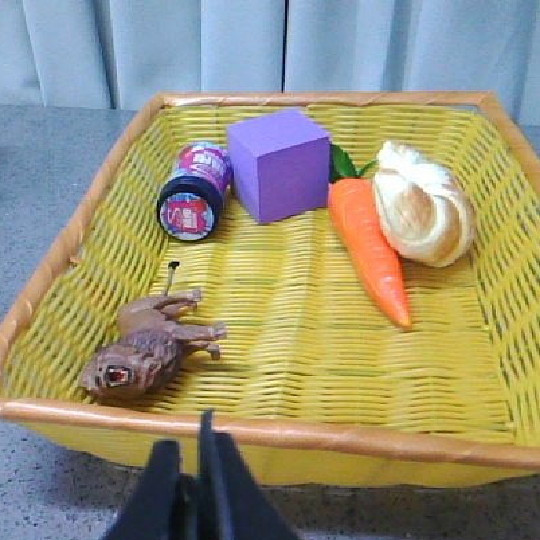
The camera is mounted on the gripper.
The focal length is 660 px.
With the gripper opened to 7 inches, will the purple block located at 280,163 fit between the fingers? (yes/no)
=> Yes.
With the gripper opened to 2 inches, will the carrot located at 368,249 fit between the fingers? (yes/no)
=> Yes.
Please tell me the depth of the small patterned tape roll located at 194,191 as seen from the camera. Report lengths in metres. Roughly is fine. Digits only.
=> 0.47
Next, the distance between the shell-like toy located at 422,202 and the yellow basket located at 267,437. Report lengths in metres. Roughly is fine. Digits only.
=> 0.22
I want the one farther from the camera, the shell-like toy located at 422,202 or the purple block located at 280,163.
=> purple block
